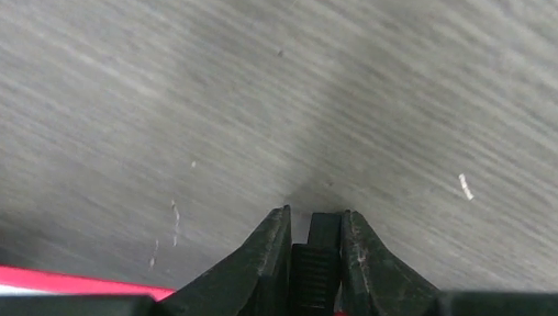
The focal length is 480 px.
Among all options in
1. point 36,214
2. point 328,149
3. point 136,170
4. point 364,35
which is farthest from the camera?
point 36,214

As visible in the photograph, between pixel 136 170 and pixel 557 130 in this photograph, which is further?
pixel 136 170

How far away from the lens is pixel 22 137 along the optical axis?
16.3 cm

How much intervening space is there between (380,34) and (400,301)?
0.069 m

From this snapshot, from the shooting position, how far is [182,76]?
137 mm

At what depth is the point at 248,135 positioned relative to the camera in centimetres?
14.3

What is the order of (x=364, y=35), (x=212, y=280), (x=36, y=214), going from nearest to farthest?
(x=212, y=280)
(x=364, y=35)
(x=36, y=214)

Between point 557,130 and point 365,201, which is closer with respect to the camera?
point 557,130

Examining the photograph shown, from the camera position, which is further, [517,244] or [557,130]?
[517,244]

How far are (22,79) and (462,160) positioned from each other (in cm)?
13.3

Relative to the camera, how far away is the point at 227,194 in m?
0.157

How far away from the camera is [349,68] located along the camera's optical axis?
125 mm

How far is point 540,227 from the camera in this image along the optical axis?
0.452 feet

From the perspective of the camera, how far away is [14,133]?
16.2cm

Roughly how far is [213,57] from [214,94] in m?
0.011

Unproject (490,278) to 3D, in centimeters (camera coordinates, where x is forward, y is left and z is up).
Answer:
(15.3, -7.1, -4.0)

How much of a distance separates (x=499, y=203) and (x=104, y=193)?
0.129 metres

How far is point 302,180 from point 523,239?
72 millimetres

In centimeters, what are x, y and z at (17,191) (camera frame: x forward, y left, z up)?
(17.7, 9.3, -1.2)

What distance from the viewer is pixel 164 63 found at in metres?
0.136

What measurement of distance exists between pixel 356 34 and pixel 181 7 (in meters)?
0.046

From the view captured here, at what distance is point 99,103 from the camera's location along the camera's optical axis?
0.487ft

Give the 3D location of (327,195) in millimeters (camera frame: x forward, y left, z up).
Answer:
(149, -16, -12)
